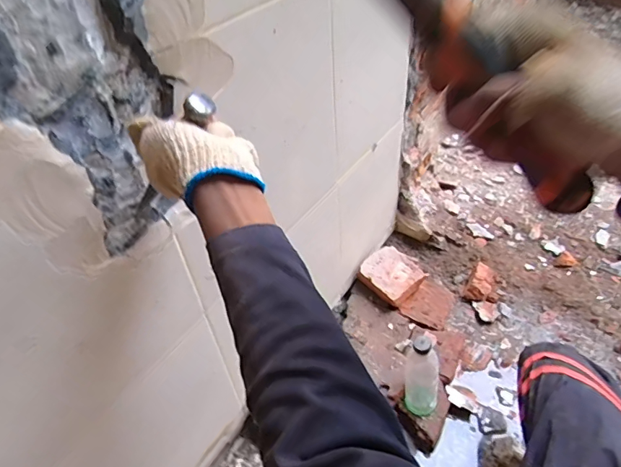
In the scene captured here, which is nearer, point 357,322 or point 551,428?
point 551,428

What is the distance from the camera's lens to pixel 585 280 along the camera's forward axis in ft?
3.29

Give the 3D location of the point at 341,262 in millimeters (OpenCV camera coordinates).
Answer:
(69, 66, 1009)

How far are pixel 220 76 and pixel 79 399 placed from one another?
0.37m

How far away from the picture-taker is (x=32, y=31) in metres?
0.34

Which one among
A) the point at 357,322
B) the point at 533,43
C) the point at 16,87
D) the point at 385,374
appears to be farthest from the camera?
the point at 357,322

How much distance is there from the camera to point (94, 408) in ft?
1.65

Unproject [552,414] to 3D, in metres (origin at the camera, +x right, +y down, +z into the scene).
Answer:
(0.334, 0.250, 0.612)

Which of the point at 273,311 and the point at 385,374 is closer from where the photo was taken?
the point at 273,311

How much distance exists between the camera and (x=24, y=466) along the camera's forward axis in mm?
457

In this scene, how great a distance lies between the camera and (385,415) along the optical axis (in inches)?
11.84

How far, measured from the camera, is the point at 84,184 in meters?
0.41

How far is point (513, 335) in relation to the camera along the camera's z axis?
95.8 cm

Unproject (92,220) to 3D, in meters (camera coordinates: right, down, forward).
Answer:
(-0.202, -0.012, 0.423)

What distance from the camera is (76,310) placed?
1.433 feet

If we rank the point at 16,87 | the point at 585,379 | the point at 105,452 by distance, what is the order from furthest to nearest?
the point at 585,379
the point at 105,452
the point at 16,87

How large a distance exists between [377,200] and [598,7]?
1.82 m

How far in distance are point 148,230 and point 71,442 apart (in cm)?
24.7

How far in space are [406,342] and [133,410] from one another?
1.804 ft

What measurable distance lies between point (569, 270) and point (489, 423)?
42.9 cm

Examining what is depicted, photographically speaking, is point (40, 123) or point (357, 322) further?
point (357, 322)

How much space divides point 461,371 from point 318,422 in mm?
722

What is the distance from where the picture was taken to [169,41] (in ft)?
1.38
